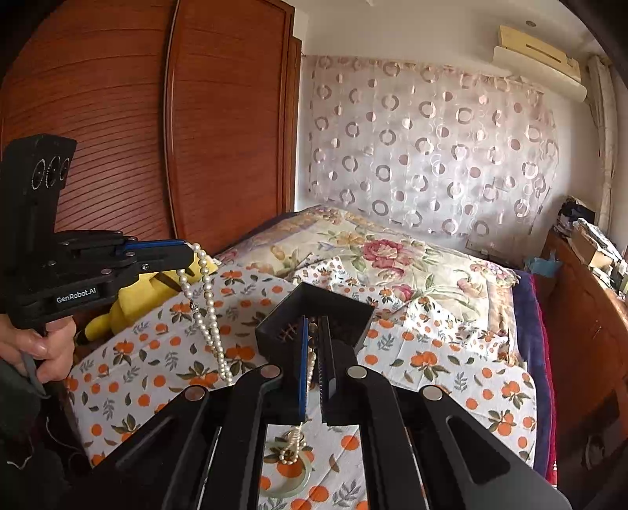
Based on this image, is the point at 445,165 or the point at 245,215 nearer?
the point at 245,215

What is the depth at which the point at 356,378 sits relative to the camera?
75 millimetres

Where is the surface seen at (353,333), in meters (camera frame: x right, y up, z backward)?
(0.063, -0.105, -0.356)

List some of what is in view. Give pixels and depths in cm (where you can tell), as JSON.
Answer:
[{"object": "black box", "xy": [314, 310], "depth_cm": 39.7}, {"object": "pearl necklace", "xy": [208, 310]}]

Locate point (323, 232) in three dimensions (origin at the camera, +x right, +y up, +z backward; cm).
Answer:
(5.6, 17.7, -130.0)

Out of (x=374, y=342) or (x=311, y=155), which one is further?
(x=311, y=155)

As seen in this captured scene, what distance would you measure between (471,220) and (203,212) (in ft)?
6.48

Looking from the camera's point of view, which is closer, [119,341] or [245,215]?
[119,341]

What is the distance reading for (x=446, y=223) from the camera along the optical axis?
1.84m

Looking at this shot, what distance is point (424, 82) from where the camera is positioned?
1.39 meters

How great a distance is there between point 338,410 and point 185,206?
1014 mm

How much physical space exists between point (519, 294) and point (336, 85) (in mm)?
2147

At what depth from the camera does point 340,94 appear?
177.7 centimetres

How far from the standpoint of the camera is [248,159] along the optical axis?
110.8 cm

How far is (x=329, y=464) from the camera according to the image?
198mm

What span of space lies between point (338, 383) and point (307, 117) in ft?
8.03

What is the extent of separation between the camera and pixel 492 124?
1.25 meters

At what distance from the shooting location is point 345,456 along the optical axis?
0.681ft
